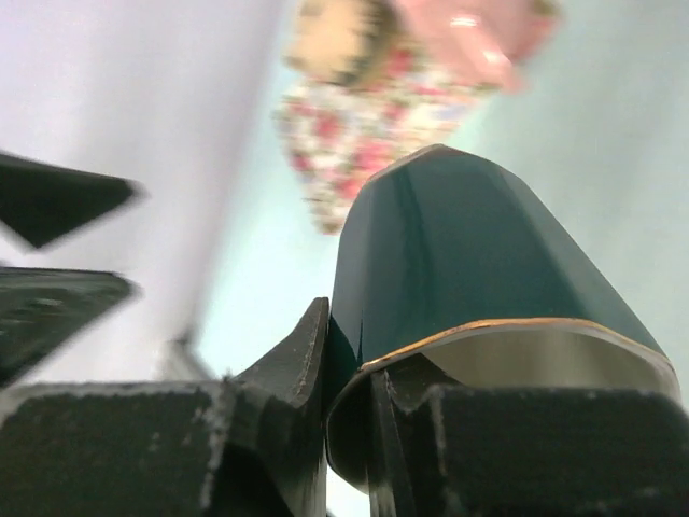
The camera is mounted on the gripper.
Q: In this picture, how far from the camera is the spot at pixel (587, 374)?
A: 11.2 centimetres
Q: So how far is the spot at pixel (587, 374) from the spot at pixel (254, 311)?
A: 49.5 centimetres
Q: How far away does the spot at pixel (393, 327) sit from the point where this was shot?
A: 8.9 centimetres
